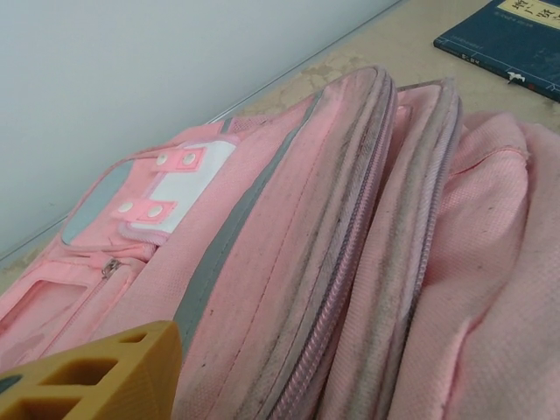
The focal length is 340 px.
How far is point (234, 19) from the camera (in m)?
0.490
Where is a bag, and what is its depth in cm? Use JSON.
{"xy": [346, 251], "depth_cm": 12.9}
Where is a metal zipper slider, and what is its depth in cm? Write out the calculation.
Location: (114, 264)
Endpoints: (102, 276), (117, 260)
Apparent size = √((117 − 102)² + (276 − 260)²) = 22 px
True size ≈ 1.6 cm
Depth = focal length × true size ÷ apparent size = 340 × 1.6 ÷ 22 = 24.7 cm
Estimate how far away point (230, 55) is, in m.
0.517
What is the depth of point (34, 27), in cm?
36.8
